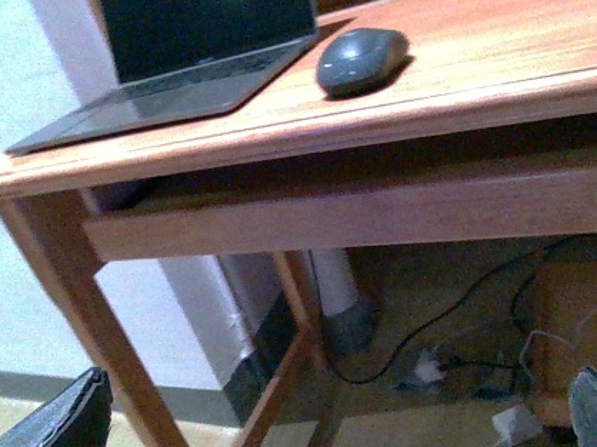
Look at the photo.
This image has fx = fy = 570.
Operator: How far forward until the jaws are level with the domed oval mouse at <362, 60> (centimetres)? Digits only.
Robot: 32.9
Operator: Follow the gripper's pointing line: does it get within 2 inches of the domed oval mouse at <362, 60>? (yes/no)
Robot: yes
